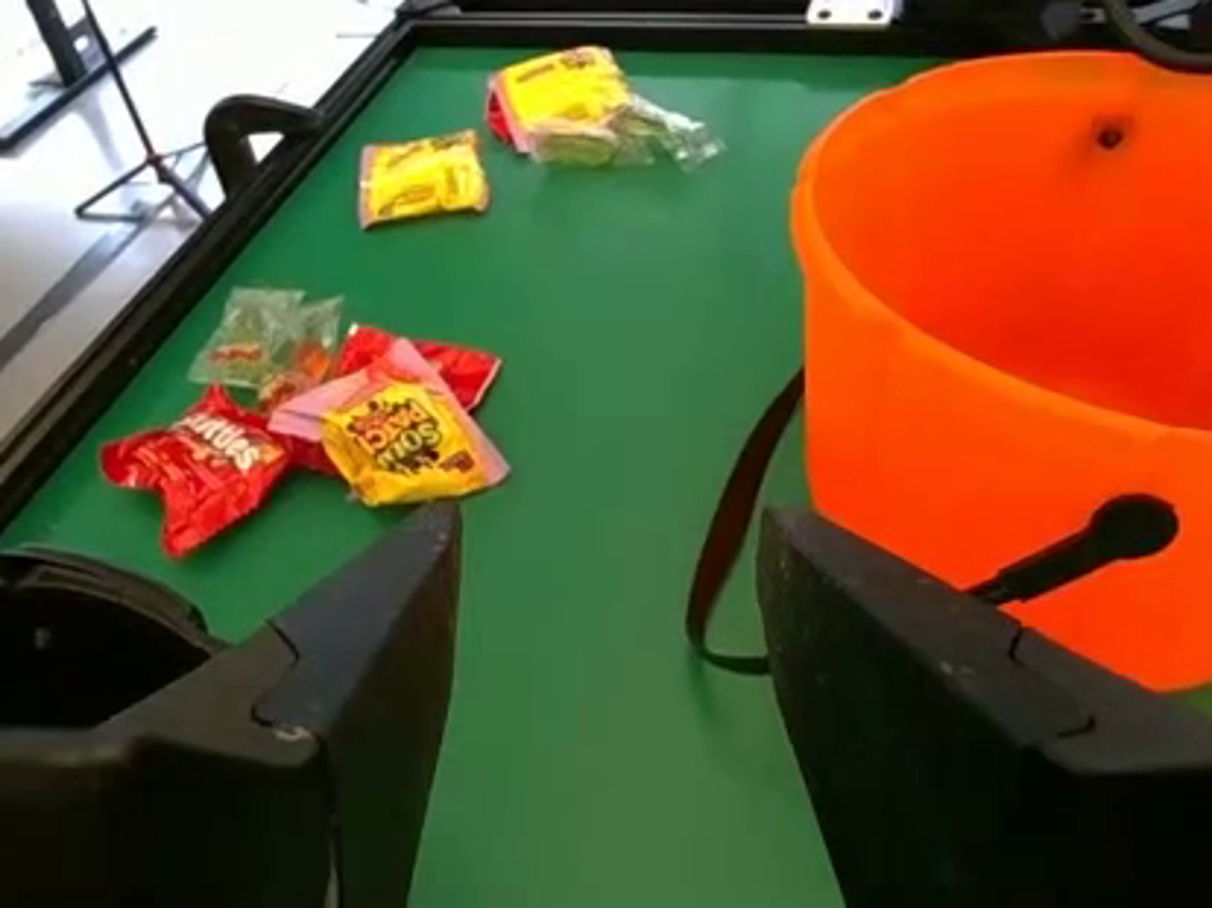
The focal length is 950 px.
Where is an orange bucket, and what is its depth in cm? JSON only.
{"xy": [1116, 291], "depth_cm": 33.8}
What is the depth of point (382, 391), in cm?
39.4
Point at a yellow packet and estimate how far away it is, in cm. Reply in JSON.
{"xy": [420, 177], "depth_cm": 54.6}
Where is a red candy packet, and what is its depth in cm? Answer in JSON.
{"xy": [212, 458], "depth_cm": 39.4}
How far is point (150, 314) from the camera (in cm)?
48.2
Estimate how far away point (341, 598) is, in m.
0.080
